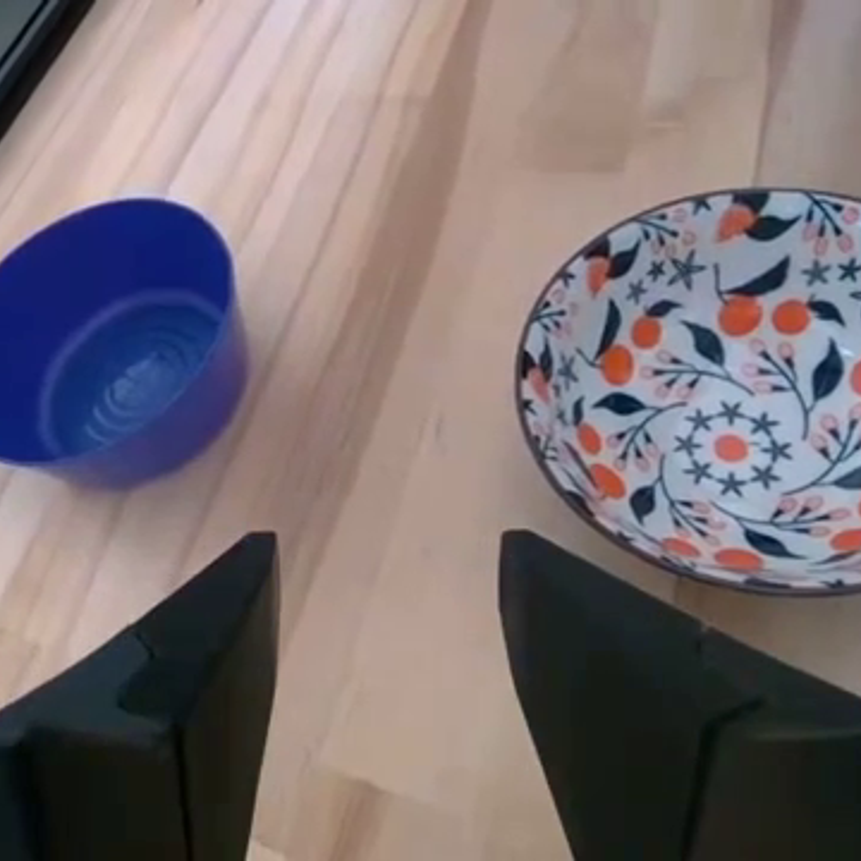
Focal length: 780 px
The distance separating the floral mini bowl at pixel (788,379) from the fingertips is 18 cm.
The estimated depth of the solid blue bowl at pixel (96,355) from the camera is 34 cm.
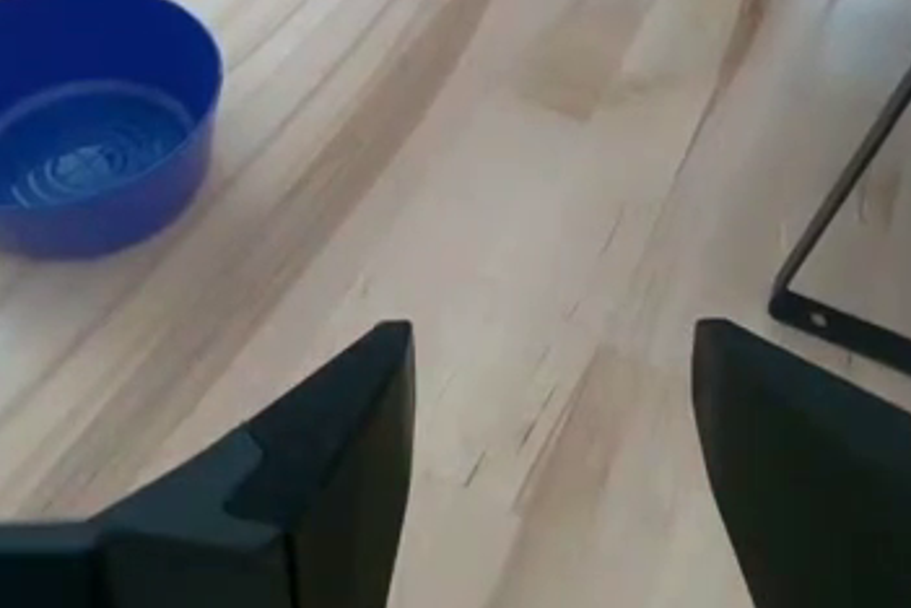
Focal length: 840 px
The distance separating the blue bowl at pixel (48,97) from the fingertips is 32 cm.
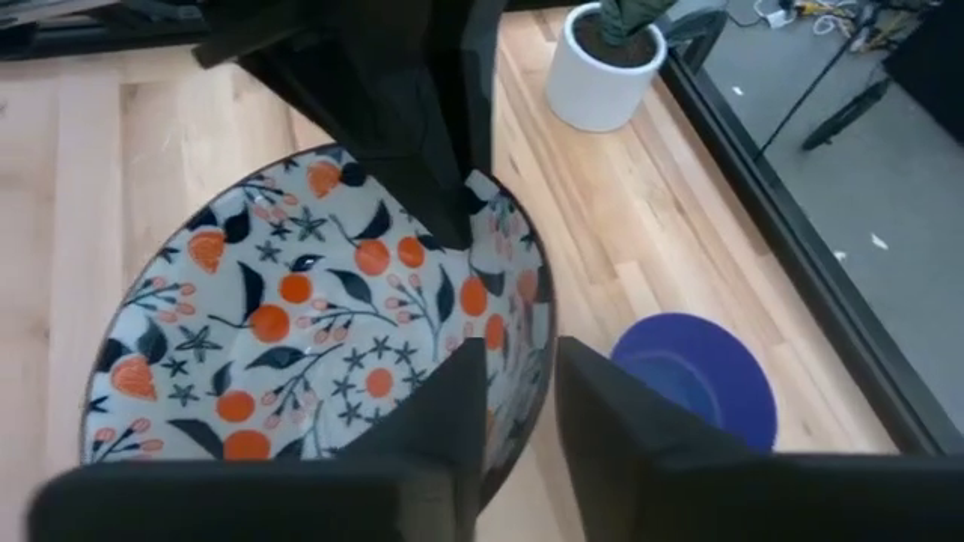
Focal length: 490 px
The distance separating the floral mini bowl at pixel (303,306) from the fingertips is 9 cm.
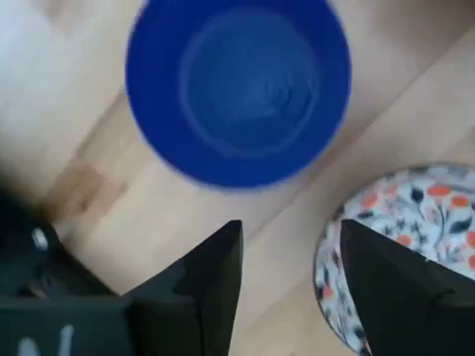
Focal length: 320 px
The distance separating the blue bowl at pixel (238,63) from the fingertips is 14 cm.
